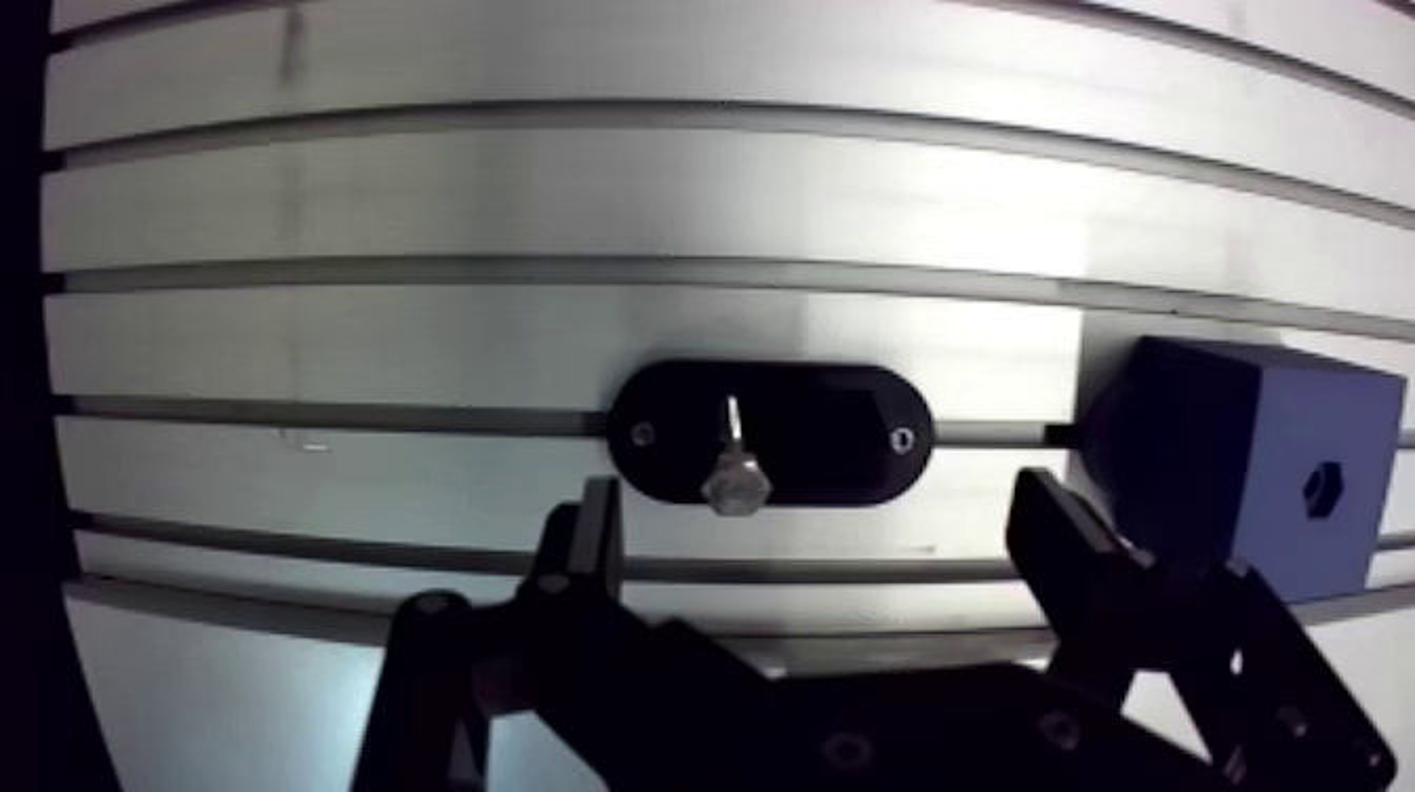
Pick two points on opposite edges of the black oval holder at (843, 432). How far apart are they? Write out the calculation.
Real size ≈ 10.5 cm
Opposite edges: (605, 430), (935, 437)
Size in the image = √((935 - 605)² + (437 - 430)²) = 330 px
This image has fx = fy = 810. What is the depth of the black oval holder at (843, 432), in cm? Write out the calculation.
Distance from the camera = focal length × real size / size in the image = 810 × 10.5 / 330 = 25.8 cm
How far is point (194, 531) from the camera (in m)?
0.274
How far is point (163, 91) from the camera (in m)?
0.237
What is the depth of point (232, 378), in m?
0.258
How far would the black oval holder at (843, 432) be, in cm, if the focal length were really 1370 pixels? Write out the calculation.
Distance from the camera = focal length × real size / size in the image = 1370 × 10.5 / 330 = 43.6 cm
